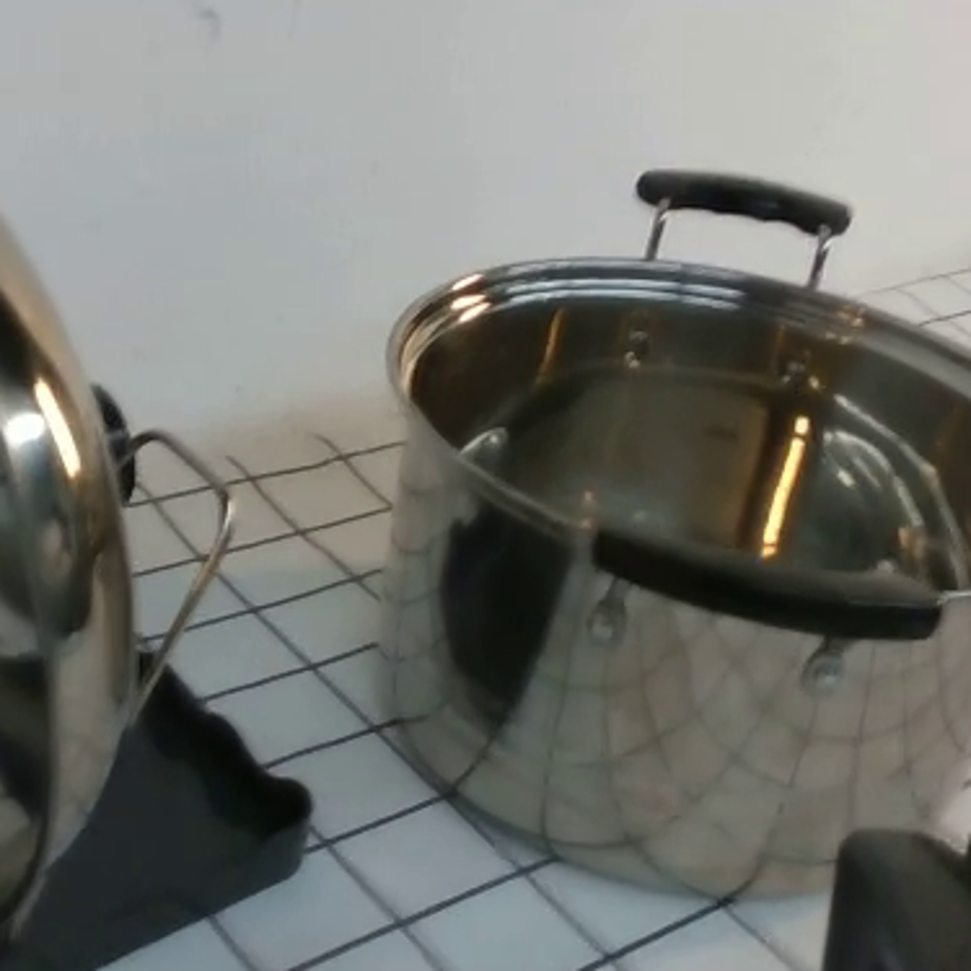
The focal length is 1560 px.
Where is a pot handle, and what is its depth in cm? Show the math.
Pixel: (796, 599)
Edges: (599, 568), (938, 616)
Apparent span = √((938 - 599)² + (616 - 568)²) = 342 px
True span ≈ 9.2 cm
Distance from the camera = focal length × true span / apparent span = 1560 × 9.2 / 342 = 42.0 cm
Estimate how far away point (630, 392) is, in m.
0.636
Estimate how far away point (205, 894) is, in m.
0.501
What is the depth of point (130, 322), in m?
0.664
